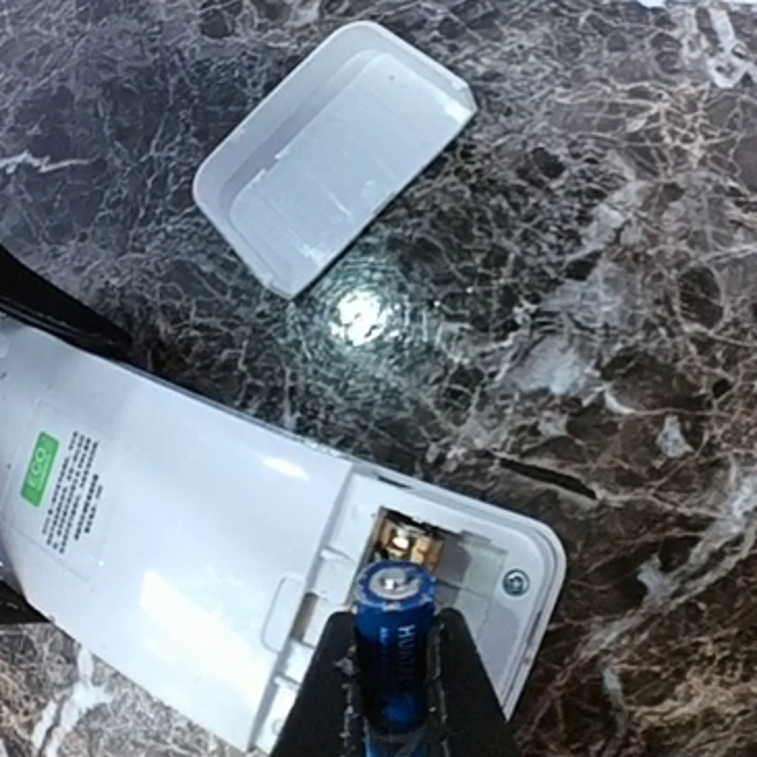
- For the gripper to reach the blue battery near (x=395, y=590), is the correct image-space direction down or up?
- up
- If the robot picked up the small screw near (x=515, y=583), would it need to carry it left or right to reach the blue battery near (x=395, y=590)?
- left
